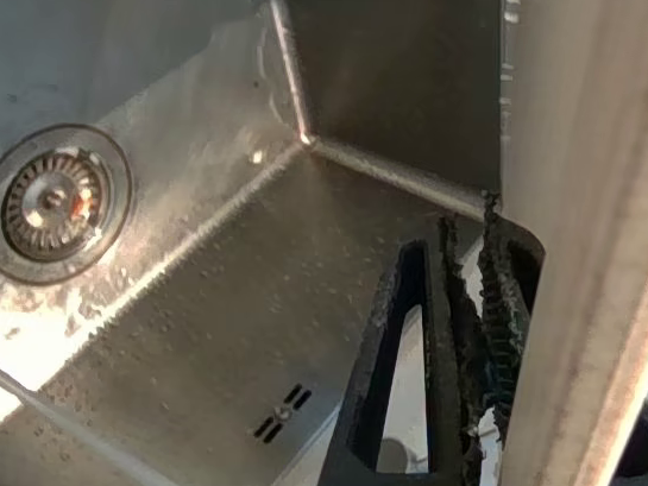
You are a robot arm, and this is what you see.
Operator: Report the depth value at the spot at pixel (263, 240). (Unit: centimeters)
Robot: The spot at pixel (263, 240) sits about 65.3 cm away.
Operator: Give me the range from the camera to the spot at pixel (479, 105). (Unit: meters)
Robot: About 0.583 m from the camera.
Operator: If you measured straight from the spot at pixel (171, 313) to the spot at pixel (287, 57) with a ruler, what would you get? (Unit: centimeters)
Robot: ~23.2 cm
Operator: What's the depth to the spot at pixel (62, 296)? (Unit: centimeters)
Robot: About 57.3 cm.
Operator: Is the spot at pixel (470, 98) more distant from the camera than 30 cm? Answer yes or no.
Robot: yes
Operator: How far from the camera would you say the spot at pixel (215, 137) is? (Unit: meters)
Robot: That's 0.635 m.
